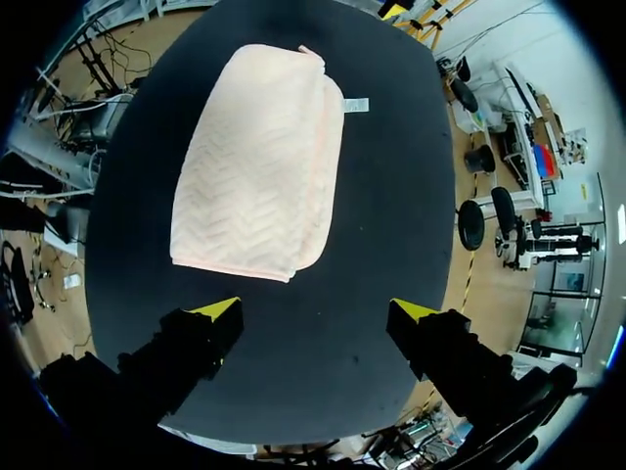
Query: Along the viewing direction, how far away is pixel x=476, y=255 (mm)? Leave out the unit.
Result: 1421
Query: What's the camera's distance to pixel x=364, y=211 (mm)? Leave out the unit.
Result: 306
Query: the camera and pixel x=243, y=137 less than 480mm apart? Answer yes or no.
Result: Yes
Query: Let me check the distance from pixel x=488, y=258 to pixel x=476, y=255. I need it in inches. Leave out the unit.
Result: 10.8
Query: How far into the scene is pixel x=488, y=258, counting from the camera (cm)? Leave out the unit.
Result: 149.3
